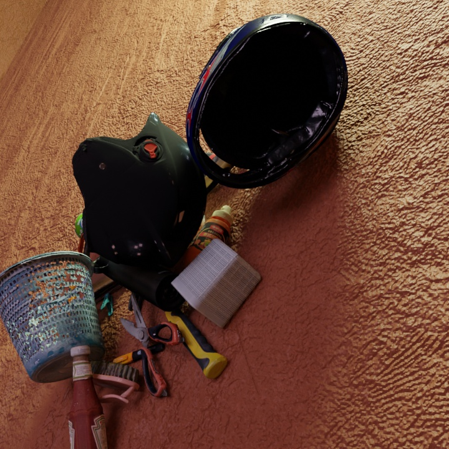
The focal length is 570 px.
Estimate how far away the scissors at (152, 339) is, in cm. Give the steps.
Edges: (132, 294), (166, 396)
Physical span parallel to the image plane ≈ 19.1 cm
Span in pixels = √((166 − 132)² + (396 − 294)²) = 108 px
Distance from the camera = focal length × physical span ÷ span in pixels = 570 × 19.1 ÷ 108 = 100.8 cm
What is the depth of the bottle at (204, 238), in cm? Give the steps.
Edges: (225, 205), (185, 266)
Physical span parallel to the image plane ≈ 13.5 cm
Span in pixels = √((225 − 185)² + (266 − 205)²) = 73 px
Distance from the camera = focal length × physical span ÷ span in pixels = 570 × 13.5 ÷ 73 = 105.4 cm
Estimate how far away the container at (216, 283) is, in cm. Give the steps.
Edges: (240, 256), (194, 308)
Physical span parallel to the image plane ≈ 11.7 cm
Span in pixels = √((240 − 194)² + (308 − 256)²) = 69 px
Distance from the camera = focal length × physical span ÷ span in pixels = 570 × 11.7 ÷ 69 = 96.7 cm
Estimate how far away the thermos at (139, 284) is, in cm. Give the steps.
Edges: (98, 258), (182, 304)
Physical span parallel to the image plane ≈ 18.1 cm
Span in pixels = √((182 − 98)² + (304 − 258)²) = 96 px
Distance from the camera = focal length × physical span ÷ span in pixels = 570 × 18.1 ÷ 96 = 107.5 cm
